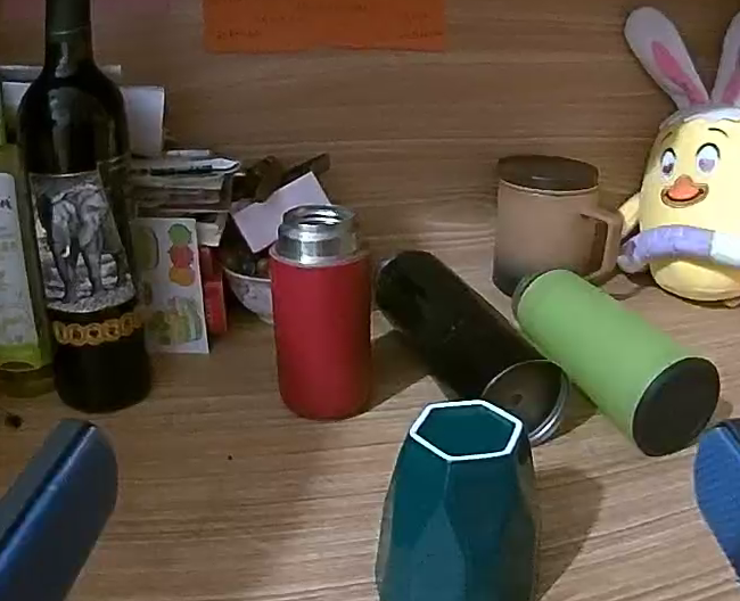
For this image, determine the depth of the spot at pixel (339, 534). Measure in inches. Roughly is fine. 14 inches.
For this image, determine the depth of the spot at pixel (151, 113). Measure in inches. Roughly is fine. 17 inches.
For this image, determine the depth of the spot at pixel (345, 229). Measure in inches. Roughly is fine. 16 inches.
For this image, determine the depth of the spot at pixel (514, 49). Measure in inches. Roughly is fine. 23 inches.
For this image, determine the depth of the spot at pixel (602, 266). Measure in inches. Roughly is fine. 22 inches.
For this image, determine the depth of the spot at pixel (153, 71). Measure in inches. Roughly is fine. 21 inches.
